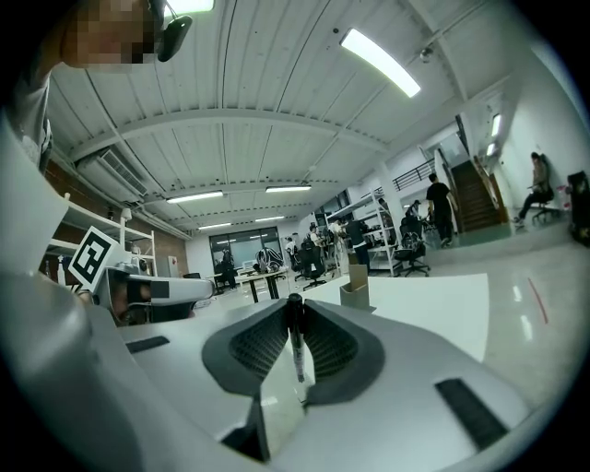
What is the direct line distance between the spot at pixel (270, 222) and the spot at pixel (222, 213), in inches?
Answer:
69.6
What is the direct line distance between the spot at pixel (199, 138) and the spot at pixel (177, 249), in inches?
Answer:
182.8
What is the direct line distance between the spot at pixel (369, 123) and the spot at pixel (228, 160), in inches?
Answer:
106.1
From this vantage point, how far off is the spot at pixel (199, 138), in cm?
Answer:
162.2
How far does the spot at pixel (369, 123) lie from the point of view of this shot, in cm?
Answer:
193.8
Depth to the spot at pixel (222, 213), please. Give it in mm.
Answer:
4585
